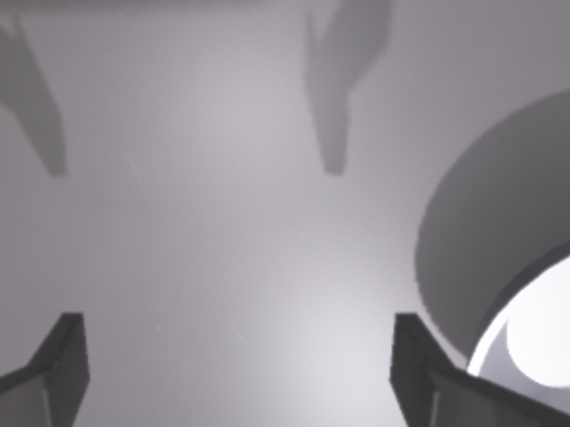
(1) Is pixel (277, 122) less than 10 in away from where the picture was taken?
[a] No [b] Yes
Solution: [b]
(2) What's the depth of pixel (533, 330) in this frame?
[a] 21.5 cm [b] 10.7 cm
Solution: [a]
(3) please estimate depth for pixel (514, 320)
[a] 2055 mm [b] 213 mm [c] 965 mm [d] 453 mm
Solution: [b]
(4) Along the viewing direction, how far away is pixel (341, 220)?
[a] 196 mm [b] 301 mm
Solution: [a]
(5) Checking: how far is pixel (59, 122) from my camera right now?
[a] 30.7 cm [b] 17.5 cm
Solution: [b]
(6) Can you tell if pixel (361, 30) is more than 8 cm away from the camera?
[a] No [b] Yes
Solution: [b]
